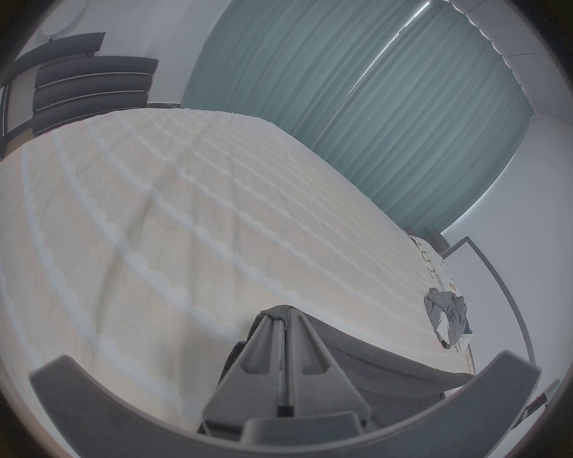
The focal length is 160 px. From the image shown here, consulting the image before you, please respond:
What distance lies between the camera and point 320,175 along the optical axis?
27.04 inches

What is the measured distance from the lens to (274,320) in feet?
0.258

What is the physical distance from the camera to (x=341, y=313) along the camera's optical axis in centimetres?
22.6

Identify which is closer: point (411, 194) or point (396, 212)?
point (411, 194)

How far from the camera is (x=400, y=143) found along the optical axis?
1098mm

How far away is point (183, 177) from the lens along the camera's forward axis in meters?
0.225

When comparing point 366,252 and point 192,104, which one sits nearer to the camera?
point 366,252

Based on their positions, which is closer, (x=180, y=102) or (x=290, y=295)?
(x=290, y=295)

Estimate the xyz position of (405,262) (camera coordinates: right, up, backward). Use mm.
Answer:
(559, -154, -633)

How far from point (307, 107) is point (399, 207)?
1.278 m

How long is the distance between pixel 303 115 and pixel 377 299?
4.861 ft

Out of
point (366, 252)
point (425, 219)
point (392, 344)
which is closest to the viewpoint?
point (392, 344)

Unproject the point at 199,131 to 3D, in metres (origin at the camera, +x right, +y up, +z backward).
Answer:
(-0.233, 0.262, -0.354)

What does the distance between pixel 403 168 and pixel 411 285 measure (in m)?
1.190

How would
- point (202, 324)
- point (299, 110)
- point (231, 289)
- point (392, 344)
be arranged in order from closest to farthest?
point (202, 324) → point (231, 289) → point (392, 344) → point (299, 110)

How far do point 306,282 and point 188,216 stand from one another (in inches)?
7.54

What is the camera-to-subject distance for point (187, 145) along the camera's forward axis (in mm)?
286

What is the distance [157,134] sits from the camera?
25.3cm

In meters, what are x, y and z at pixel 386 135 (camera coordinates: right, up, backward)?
(0.858, 0.799, -1.111)

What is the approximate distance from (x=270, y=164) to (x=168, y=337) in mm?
455

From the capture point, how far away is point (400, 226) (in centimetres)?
149.0

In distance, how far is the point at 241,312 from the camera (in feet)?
0.496

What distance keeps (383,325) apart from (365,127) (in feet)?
4.775
